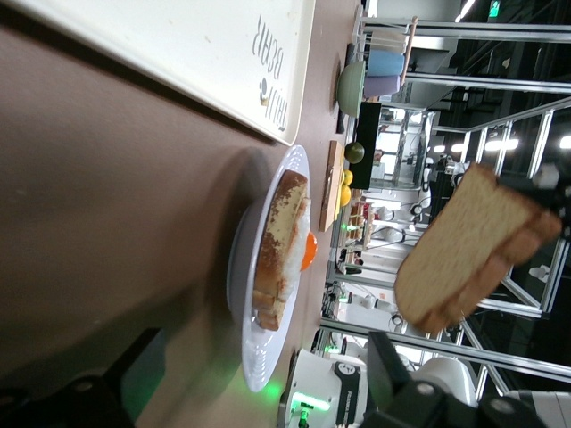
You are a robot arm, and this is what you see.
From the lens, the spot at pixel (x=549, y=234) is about 23.6 cm away.
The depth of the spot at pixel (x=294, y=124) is 38.8 cm.
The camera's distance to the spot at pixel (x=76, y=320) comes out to 12.5 cm.
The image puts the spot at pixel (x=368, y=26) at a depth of 108.4 cm.
